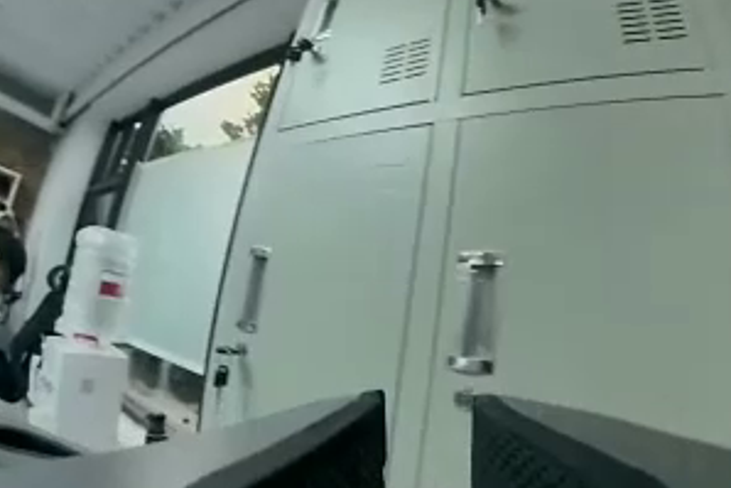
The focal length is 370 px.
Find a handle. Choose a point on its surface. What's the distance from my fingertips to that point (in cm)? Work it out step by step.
Where the fingertips would meet: pixel (394, 386), depth ≈ 10.7 cm
Handle: pixel (477, 361), depth ≈ 30.7 cm
Forward = object depth - fingertip depth = 30.7 - 10.7 = 20.0 cm
Right of the fingertips ≈ 5.9 cm
Down from the fingertips ≈ 7.7 cm
Distance = √(forward² + right² + down²) = √(20.0² + 5.9² + 7.7²) = 22.2 cm
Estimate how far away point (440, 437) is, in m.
0.30
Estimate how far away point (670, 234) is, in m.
0.27
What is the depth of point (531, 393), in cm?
28.0
